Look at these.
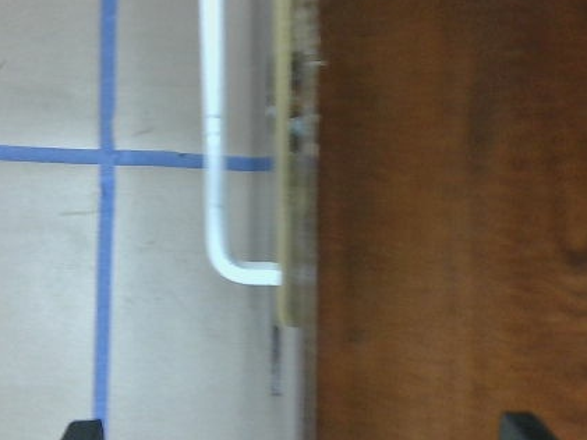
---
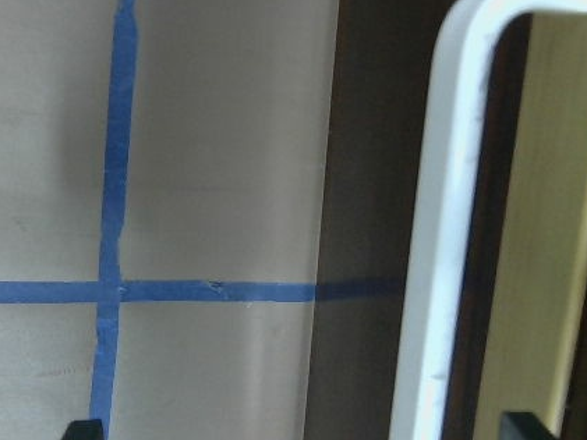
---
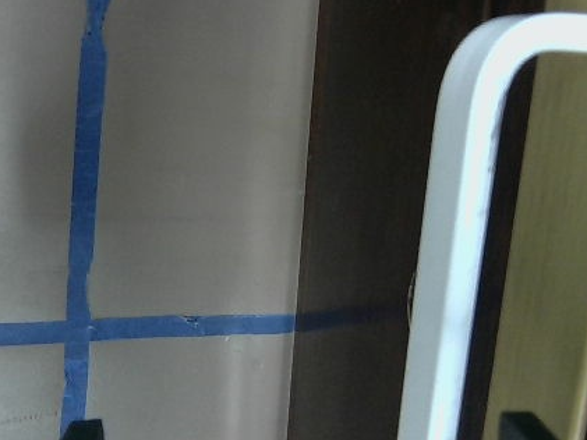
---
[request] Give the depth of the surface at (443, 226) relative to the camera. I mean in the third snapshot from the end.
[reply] ~25.0 centimetres.
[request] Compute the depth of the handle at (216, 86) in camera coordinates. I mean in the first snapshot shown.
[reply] ~36.2 centimetres.
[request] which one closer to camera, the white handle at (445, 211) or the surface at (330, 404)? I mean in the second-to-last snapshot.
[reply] The white handle at (445, 211).
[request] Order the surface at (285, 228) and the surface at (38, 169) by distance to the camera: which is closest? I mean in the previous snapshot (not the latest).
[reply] The surface at (38, 169).
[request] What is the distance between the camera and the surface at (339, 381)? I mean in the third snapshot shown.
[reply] ~26.7 centimetres.
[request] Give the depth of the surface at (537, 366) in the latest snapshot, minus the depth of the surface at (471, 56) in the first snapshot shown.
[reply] -8.7 centimetres.
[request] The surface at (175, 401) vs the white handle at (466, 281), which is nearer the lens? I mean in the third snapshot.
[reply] The white handle at (466, 281).
